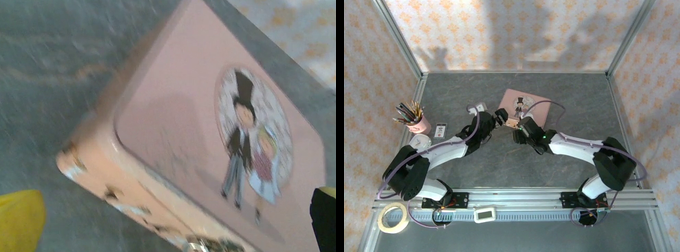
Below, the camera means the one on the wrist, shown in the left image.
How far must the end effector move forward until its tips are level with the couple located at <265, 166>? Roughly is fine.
The couple located at <265, 166> is 11 cm ahead.

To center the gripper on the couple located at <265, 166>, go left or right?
That's right.

